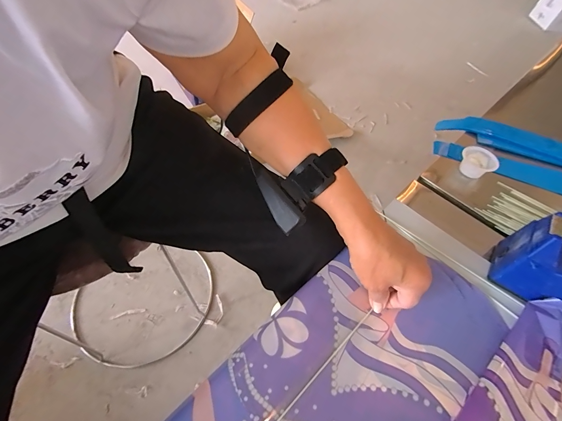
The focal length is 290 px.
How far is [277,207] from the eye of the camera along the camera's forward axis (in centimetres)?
31.1

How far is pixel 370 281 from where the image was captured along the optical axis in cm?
29.1

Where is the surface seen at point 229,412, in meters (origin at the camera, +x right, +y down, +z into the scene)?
(-0.049, 0.191, 0.276)

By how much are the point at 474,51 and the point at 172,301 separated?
1.961 meters

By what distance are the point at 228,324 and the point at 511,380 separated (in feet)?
1.991

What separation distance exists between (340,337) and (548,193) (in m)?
0.424

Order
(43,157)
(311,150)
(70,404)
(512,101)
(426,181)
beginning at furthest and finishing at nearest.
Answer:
(512,101) > (70,404) > (426,181) > (311,150) > (43,157)

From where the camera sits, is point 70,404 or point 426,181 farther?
point 70,404

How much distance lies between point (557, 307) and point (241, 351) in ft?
1.167

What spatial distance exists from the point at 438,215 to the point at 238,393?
14.10 inches

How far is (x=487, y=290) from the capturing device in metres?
0.367

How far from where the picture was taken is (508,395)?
0.938 ft

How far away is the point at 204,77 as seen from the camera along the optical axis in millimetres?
263

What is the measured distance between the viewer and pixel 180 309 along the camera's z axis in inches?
30.26

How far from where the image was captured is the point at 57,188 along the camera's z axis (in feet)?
0.698

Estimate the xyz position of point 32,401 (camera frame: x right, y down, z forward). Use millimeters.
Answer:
(-530, 408, 625)

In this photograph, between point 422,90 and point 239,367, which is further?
point 422,90

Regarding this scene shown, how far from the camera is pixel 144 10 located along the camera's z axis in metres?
0.175

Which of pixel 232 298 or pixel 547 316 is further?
pixel 232 298

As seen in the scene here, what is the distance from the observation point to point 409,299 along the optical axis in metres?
0.302

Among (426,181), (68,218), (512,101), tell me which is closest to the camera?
(68,218)

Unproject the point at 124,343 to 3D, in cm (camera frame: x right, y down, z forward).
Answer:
(-38.1, 32.3, 71.4)

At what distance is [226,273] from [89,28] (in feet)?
2.397
